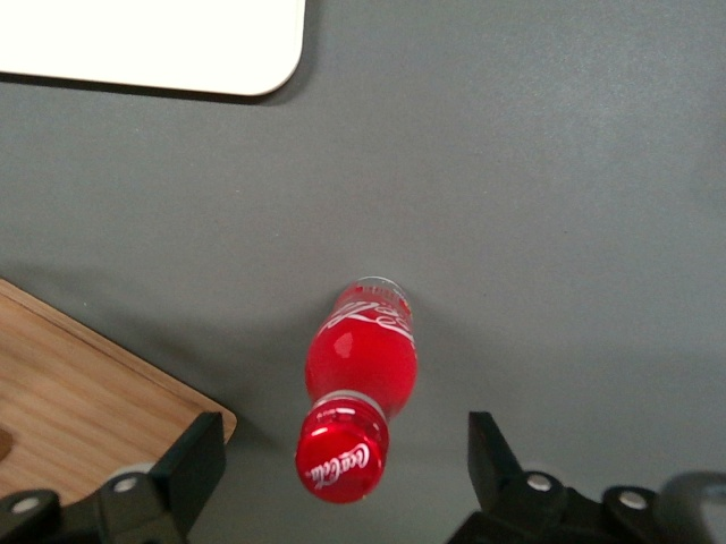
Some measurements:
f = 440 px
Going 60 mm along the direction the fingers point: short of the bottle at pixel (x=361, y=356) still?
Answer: No.
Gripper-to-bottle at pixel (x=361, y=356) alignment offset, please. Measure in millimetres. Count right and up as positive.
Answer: (7, 15)
